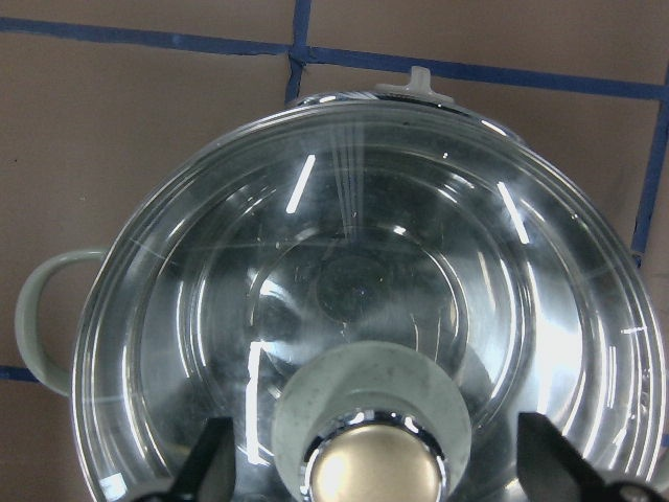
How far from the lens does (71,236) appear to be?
1.076ft

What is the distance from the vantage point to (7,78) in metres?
0.313

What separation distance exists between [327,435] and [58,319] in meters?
0.274

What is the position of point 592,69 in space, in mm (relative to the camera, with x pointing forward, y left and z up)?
(307, -160, 114)

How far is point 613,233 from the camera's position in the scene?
0.192 meters

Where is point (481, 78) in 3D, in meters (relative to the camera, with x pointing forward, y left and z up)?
(0.308, -0.090, 0.108)

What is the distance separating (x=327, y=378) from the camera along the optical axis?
0.160 meters

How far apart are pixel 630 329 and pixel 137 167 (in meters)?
0.295

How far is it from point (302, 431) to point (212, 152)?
0.107 m

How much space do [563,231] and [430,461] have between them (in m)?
0.116

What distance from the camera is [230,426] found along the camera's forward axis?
0.140m

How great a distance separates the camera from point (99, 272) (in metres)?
0.193

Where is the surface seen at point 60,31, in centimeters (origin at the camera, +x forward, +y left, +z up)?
(30.8, 18.0, 13.8)

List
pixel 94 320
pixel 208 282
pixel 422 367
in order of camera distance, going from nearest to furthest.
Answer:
pixel 422 367
pixel 94 320
pixel 208 282

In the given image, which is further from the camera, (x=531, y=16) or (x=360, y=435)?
(x=531, y=16)

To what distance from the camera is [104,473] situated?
19.9 centimetres

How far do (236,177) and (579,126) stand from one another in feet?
0.762

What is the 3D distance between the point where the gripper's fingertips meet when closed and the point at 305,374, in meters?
0.029

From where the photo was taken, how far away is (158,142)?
31.7 cm

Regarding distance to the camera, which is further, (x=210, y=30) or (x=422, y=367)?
(x=210, y=30)

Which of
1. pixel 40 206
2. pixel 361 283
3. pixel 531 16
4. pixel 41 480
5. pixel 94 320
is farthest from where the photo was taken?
pixel 41 480

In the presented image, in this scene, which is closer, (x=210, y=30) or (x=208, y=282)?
(x=208, y=282)

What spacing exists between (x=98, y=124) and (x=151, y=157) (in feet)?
0.130

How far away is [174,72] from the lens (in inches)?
12.22

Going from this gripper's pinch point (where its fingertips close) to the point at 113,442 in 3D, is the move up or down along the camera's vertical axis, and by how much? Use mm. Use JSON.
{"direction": "down", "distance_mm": 23}

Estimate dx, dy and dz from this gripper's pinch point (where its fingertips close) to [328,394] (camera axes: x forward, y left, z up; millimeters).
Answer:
(-4, 15, 13)

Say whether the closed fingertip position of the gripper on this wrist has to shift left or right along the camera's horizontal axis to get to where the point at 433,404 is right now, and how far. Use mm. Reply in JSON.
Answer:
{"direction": "right", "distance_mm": 19}
